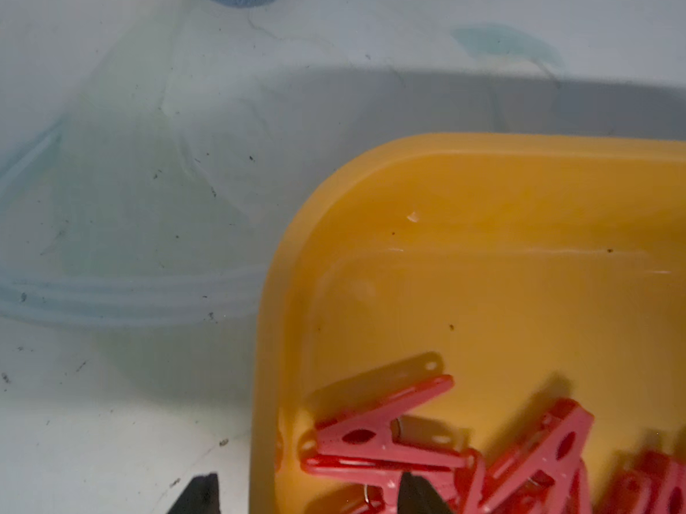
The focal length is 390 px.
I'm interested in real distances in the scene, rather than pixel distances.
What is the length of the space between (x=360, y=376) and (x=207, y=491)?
0.081m

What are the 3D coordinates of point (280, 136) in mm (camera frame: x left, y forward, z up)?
(27, 165, 48)

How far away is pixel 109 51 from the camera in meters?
0.158

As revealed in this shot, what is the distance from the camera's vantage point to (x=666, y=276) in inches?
7.15

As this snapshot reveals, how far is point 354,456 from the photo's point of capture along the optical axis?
5.60 inches

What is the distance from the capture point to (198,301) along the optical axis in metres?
0.152

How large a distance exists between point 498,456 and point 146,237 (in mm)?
163

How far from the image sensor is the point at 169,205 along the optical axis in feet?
0.506

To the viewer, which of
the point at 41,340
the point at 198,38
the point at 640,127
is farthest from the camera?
the point at 640,127

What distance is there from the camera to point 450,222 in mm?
159

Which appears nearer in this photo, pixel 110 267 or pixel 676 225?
pixel 110 267

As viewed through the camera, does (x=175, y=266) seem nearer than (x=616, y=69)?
Yes

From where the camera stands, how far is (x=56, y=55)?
15.4 centimetres

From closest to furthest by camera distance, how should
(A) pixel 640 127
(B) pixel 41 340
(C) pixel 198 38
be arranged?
(B) pixel 41 340 → (C) pixel 198 38 → (A) pixel 640 127

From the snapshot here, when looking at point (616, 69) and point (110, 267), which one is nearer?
point (110, 267)

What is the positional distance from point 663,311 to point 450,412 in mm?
103

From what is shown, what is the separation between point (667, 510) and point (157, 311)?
0.215 metres

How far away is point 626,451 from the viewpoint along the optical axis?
170 millimetres

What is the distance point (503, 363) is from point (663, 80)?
152mm

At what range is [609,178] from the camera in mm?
129

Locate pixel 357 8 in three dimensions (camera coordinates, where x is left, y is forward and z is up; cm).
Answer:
(-0.6, 17.8, 10.5)

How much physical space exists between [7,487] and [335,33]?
0.216 metres

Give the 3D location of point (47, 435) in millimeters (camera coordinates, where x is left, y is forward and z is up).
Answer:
(112, 137, -63)
